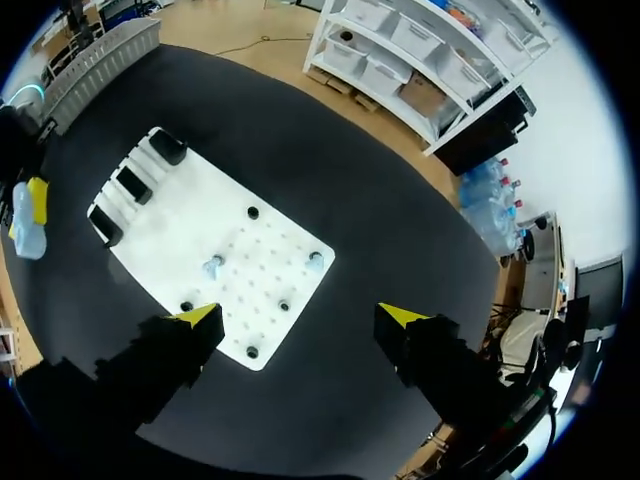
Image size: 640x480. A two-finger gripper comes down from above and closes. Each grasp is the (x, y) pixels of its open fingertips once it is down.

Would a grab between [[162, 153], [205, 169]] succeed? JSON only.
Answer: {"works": false, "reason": "finger_hits_object"}

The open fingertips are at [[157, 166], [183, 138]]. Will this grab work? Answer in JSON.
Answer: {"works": true}

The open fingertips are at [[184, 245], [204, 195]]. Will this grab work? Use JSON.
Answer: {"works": false, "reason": "misses"}

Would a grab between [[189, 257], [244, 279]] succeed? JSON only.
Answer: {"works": true}

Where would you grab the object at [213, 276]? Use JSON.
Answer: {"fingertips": [[199, 262], [231, 270]]}

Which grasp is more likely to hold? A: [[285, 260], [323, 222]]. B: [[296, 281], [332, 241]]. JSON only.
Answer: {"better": "B", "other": "misses"}

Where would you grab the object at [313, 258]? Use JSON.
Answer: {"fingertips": [[299, 268], [329, 257]]}

